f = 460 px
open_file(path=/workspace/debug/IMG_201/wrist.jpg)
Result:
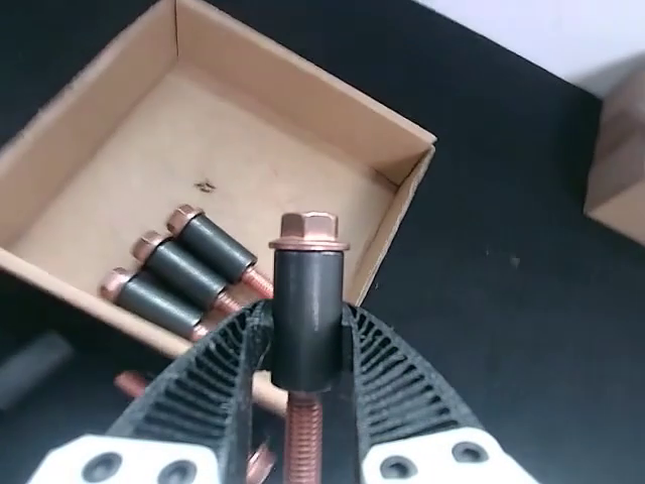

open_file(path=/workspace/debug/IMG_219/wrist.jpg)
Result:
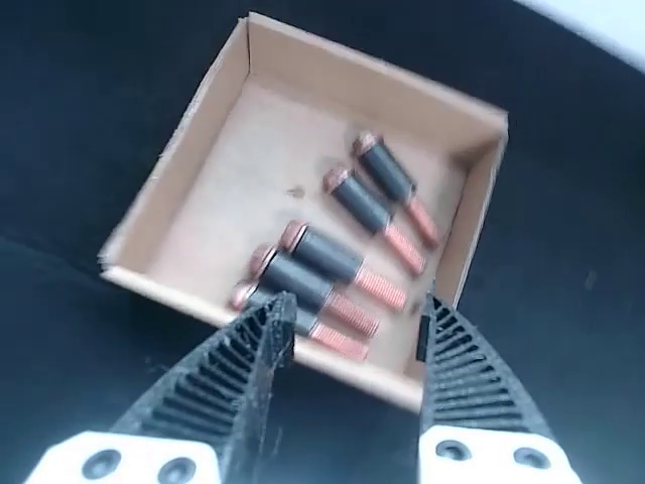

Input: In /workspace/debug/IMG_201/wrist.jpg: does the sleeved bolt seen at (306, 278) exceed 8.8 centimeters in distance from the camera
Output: yep
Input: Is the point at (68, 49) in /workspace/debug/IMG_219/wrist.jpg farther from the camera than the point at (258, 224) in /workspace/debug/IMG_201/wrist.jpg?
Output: yep
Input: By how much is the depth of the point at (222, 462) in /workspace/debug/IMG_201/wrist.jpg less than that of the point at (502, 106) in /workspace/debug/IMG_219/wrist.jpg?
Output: 25.1 centimeters
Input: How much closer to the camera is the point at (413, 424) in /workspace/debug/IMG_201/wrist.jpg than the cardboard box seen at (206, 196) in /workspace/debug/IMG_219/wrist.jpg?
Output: 19.0 centimeters
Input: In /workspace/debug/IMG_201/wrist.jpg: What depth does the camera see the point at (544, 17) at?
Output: 33.5 centimeters
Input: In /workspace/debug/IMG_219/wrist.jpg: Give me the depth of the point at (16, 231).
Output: 26.2 centimeters
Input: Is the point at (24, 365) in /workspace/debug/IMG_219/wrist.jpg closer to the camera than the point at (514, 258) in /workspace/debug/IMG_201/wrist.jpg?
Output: yep
